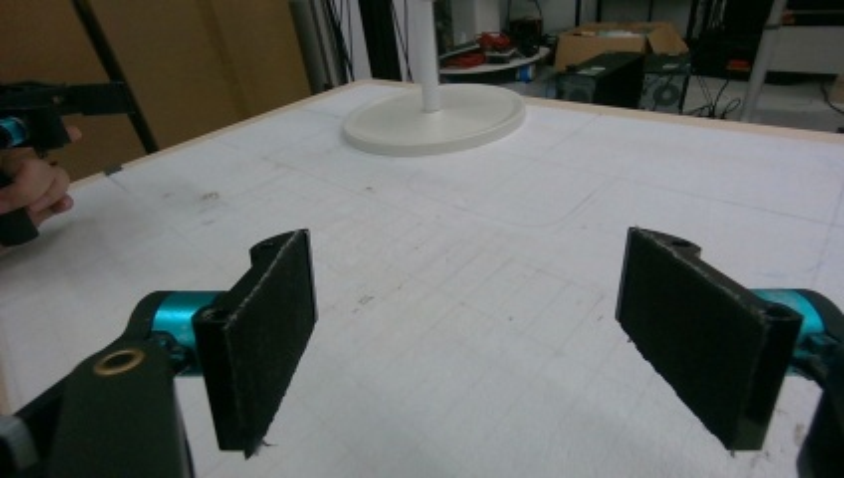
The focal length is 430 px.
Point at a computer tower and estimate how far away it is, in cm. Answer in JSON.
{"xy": [665, 66], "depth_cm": 159.4}
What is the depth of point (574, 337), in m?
0.209
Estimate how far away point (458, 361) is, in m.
0.206
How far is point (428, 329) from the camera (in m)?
0.226
